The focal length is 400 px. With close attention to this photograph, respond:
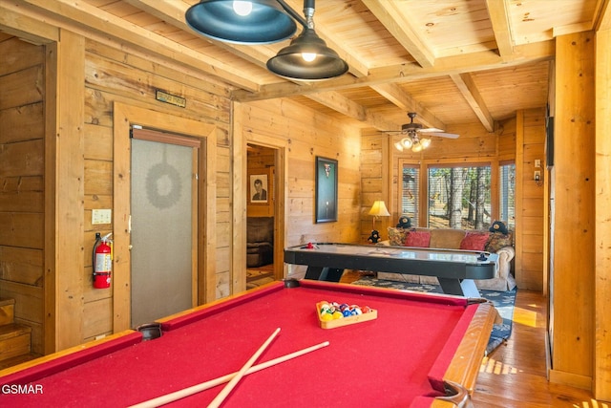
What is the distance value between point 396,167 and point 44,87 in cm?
588

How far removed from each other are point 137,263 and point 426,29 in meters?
2.91

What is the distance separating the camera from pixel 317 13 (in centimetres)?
268

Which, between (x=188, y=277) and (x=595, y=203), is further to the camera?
(x=188, y=277)

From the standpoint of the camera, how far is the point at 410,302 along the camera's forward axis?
229 centimetres

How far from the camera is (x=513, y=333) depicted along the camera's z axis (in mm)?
3807

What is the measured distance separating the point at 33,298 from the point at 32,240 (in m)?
0.41

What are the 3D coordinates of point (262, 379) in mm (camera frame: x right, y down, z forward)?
(-137, 555, 1255)

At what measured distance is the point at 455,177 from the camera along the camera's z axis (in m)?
7.20

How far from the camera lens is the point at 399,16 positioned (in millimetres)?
2588

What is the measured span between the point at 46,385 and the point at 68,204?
1.81 m

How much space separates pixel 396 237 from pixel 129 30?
198 inches

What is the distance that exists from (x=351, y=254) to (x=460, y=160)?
4.04m

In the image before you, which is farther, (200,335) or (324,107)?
(324,107)

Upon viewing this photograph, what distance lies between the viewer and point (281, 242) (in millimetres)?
5332

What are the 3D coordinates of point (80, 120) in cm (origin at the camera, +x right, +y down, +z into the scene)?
(-158, -59, 280)

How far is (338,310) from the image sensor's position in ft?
6.23

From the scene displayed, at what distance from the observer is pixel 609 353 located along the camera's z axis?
2.53 meters

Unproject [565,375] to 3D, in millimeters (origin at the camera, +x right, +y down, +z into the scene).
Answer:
(1788, 1181, 2730)

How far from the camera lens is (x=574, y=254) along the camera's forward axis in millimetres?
2711

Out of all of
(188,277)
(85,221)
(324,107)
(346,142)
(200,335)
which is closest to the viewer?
(200,335)

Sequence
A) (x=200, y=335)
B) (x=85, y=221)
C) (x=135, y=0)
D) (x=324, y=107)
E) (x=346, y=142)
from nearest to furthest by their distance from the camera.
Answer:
1. (x=200, y=335)
2. (x=135, y=0)
3. (x=85, y=221)
4. (x=324, y=107)
5. (x=346, y=142)

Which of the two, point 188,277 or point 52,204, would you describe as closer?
point 52,204
